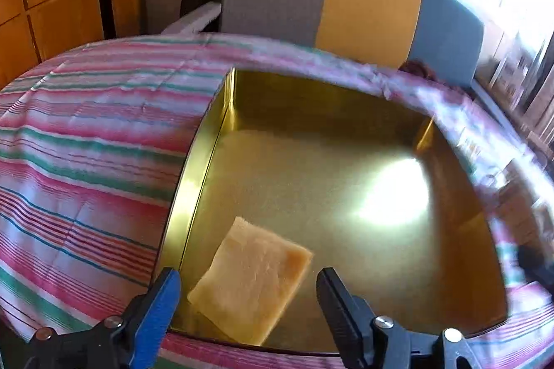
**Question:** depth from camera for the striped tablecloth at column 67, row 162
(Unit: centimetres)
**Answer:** 23.8 centimetres

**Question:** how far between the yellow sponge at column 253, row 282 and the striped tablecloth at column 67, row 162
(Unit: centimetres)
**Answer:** 24.8 centimetres

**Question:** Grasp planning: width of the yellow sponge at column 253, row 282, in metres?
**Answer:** 0.054 metres

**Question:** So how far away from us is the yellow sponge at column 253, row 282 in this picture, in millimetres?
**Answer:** 148 millimetres

